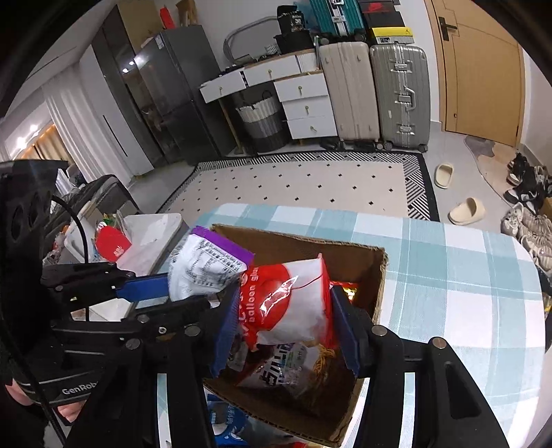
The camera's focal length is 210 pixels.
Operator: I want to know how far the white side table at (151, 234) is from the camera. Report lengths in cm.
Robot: Approximately 65.7 centimetres.
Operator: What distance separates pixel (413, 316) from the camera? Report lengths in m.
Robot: Approximately 0.198 metres.
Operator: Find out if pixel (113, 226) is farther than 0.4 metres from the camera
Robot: Yes.
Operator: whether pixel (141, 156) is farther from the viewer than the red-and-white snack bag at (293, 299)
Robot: Yes.
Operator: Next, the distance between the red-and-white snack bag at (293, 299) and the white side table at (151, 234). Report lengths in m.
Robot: Approximately 0.738 metres.
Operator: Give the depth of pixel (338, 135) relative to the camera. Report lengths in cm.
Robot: Approximately 135.5 centimetres.
